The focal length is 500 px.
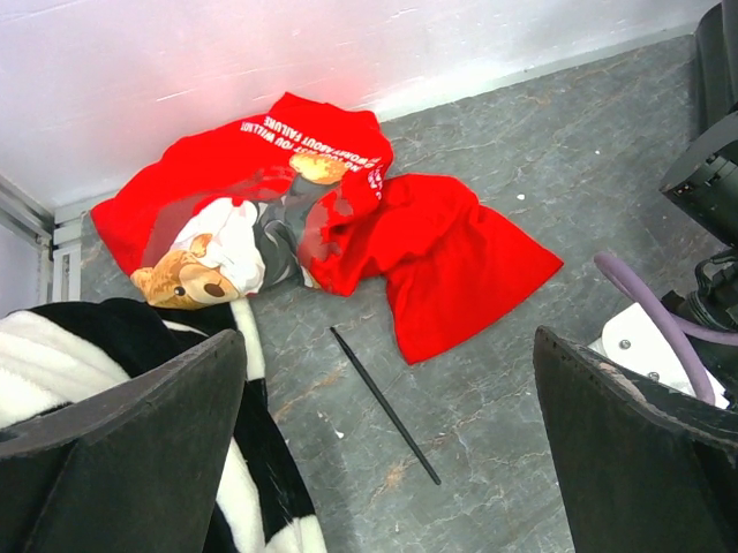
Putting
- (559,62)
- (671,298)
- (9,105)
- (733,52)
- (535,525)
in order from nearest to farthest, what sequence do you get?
(671,298) < (535,525) < (733,52) < (9,105) < (559,62)

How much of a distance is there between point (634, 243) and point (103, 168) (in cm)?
56.7

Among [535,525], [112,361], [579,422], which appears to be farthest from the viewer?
[535,525]

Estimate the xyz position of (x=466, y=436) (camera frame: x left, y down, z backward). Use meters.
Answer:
(-0.080, 0.131, -0.404)

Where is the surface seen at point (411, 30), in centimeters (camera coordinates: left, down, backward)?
(-4.4, -25.6, -51.5)

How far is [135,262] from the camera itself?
19.27 inches

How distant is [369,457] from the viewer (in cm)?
40.9

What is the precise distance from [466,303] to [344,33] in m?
0.296

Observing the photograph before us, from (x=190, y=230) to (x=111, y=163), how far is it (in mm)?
189

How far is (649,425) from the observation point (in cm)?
7.9

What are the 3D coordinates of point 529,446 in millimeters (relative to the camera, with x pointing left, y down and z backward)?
(-129, 137, -393)

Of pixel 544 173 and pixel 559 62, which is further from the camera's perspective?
pixel 559 62

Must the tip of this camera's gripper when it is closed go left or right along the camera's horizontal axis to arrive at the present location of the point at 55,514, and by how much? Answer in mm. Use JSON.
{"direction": "left", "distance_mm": 47}

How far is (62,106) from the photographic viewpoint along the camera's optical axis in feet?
1.638

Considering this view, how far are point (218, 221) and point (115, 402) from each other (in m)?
0.363

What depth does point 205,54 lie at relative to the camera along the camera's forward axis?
0.490 m

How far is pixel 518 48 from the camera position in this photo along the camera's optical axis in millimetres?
563

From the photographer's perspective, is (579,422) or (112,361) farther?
(112,361)

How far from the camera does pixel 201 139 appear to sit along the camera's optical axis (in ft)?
1.740

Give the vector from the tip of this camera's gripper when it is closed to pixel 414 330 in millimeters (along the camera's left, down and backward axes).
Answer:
(-36, 29, -297)

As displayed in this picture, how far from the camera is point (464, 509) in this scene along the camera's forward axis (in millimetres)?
380

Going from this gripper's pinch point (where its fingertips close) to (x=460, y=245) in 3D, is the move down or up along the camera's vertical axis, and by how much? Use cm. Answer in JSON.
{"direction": "up", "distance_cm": 4.8}

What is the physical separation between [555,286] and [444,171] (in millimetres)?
169

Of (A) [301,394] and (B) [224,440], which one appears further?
(A) [301,394]

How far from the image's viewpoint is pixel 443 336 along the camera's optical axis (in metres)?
0.440

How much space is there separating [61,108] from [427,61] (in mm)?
376

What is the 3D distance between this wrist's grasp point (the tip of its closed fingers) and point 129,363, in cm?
20.2
